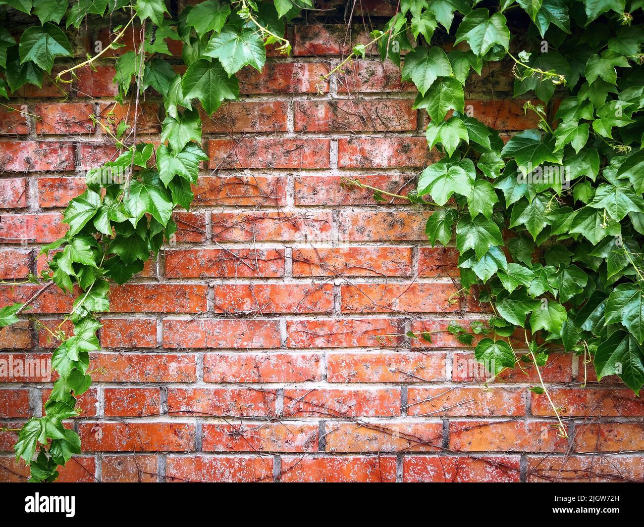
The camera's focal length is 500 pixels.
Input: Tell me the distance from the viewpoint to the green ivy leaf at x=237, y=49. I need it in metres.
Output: Approximately 0.779 metres
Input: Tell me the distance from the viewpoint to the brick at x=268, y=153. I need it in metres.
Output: Approximately 0.879 metres
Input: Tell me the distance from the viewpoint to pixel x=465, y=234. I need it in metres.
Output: Approximately 0.831 metres
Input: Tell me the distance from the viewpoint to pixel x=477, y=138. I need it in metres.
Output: Approximately 0.821 metres
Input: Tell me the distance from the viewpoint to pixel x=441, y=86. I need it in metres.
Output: Approximately 0.812 metres
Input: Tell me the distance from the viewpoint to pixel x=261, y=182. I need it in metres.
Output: Approximately 0.882 metres
